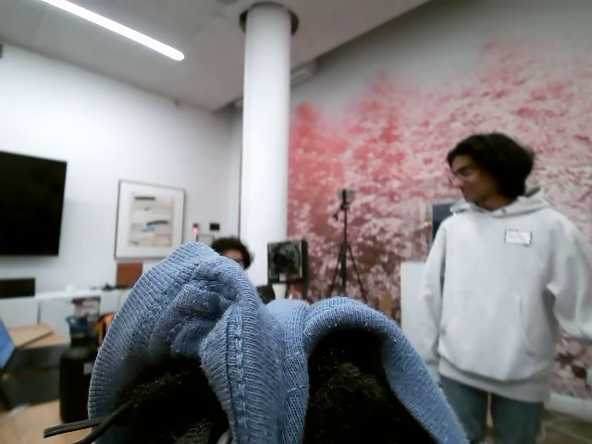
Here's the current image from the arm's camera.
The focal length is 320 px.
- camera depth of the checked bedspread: No checked bedspread visible.
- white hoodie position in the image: (503, 288)
